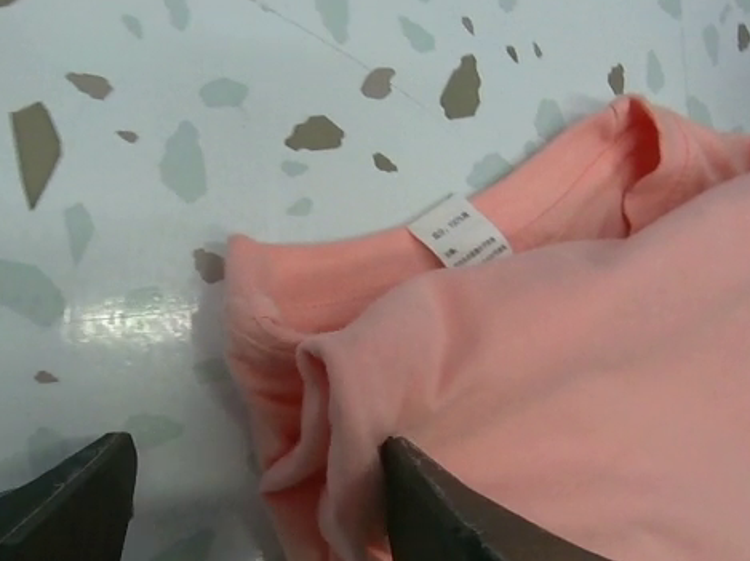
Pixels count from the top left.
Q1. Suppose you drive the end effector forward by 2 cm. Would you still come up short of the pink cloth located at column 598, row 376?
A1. Yes

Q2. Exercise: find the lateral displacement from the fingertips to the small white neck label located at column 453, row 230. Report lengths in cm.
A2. Right: 5.9 cm

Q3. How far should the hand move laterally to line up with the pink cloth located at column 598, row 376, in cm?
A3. Right: 9.6 cm

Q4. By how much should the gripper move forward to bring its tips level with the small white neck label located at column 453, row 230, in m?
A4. ~0.076 m

